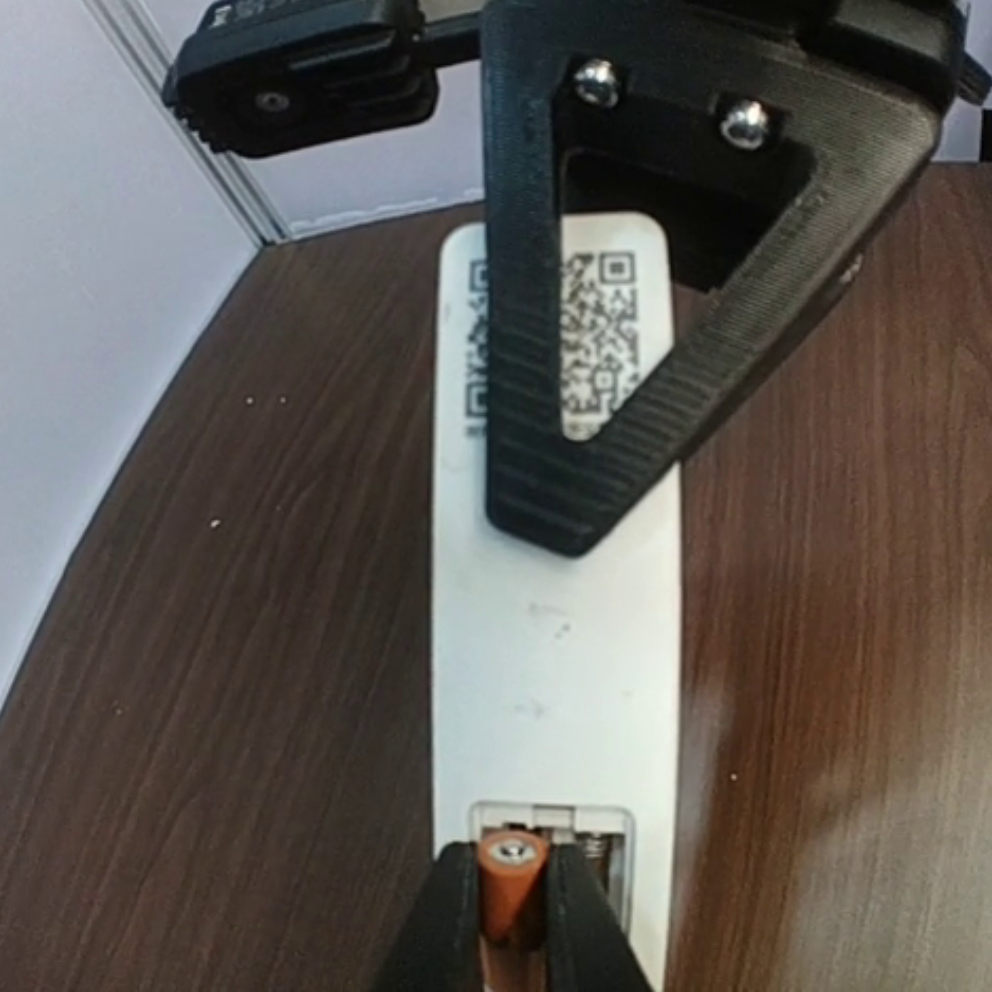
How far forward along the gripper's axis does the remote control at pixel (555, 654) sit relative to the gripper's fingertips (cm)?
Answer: approximately 1.6 centimetres
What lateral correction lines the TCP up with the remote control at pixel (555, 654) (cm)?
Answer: right by 0.6 centimetres
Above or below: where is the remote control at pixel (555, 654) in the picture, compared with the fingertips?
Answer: above
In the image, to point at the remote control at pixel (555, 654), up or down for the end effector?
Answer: up
